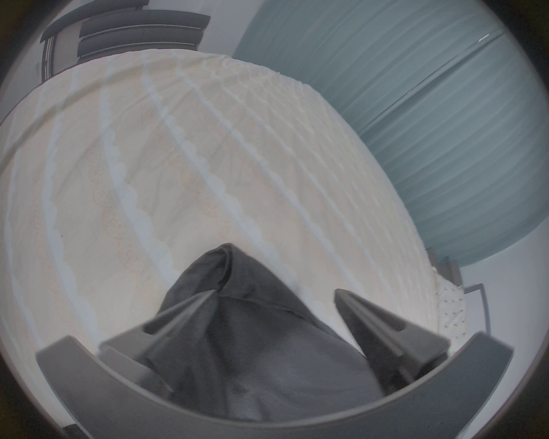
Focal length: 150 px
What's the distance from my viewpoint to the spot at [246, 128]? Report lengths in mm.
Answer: 203
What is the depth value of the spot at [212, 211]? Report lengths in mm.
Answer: 127
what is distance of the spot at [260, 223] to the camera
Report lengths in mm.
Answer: 149
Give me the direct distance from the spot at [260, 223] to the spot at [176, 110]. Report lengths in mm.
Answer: 189
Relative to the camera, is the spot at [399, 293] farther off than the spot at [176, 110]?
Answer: Yes
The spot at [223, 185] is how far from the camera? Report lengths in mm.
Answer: 144
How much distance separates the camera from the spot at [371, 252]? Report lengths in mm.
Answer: 253
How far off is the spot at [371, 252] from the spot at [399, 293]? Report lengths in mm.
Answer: 162
